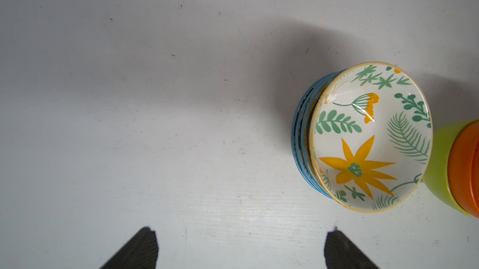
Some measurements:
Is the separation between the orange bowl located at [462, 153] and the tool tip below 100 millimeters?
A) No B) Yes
A) No
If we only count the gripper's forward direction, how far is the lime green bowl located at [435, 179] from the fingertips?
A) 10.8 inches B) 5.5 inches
B) 5.5 inches
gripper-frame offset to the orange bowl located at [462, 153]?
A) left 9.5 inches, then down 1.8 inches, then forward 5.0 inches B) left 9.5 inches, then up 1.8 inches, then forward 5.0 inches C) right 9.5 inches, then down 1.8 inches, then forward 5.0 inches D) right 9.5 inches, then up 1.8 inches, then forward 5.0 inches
C) right 9.5 inches, then down 1.8 inches, then forward 5.0 inches
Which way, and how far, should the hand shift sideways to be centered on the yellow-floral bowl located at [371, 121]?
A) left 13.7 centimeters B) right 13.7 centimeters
B) right 13.7 centimeters
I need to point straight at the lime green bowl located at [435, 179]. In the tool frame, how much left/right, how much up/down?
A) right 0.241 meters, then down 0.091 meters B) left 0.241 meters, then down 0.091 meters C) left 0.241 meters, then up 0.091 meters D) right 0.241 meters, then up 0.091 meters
A) right 0.241 meters, then down 0.091 meters
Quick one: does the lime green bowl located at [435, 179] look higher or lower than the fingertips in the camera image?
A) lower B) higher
B) higher
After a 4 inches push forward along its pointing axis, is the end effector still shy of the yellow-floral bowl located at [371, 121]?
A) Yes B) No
A) Yes
